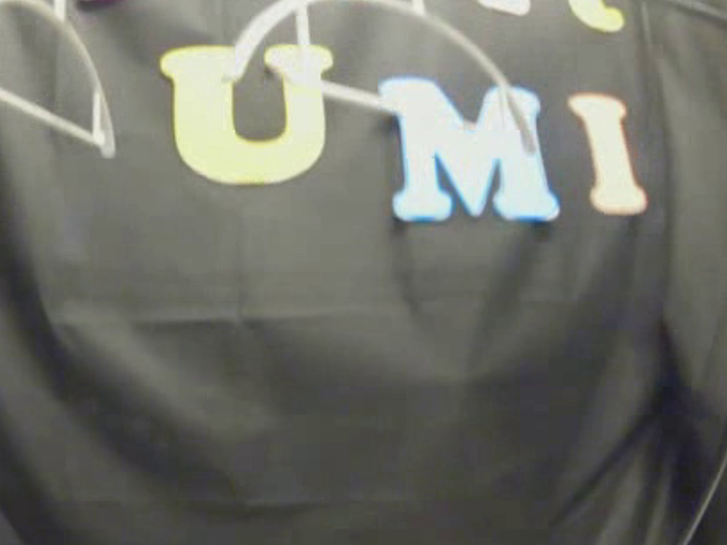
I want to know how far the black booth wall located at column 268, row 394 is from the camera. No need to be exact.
39 inches, roughly.

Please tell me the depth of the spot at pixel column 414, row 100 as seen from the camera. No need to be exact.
44 inches, roughly.

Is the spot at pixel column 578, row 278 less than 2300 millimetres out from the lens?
yes

